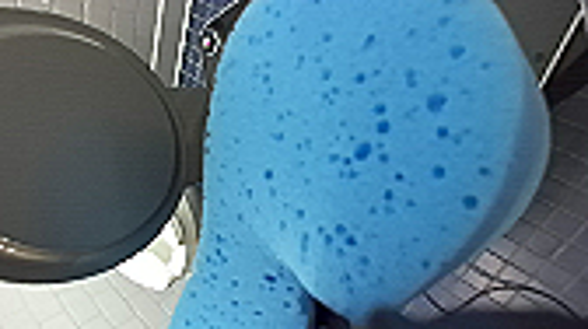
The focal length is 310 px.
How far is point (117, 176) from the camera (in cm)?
15.4
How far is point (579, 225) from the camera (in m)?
0.55
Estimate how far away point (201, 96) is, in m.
0.23
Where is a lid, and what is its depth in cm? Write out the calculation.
Location: (92, 152)
Endpoints: (90, 271), (91, 29)
Size in pixels = sqrt((91 - 90)^2 + (271 - 29)^2) = 242 px
Real size: about 11.9 cm
Depth = focal length * real size / size in pixels = 310 * 11.9 / 242 = 15.2 cm
